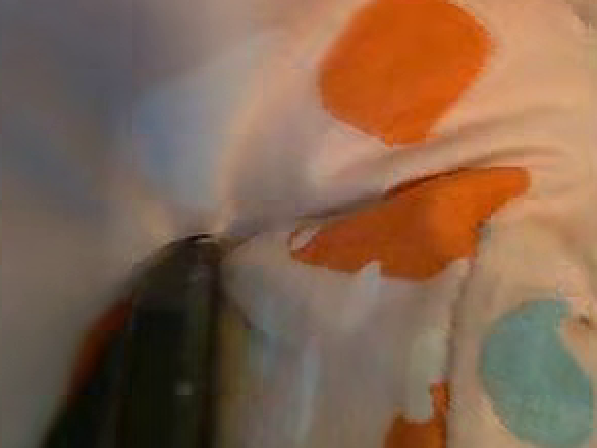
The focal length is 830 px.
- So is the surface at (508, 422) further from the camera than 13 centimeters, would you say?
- No.
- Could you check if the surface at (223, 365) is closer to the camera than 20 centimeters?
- Yes.
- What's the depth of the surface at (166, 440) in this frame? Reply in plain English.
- The surface at (166, 440) sits about 7 centimeters away.
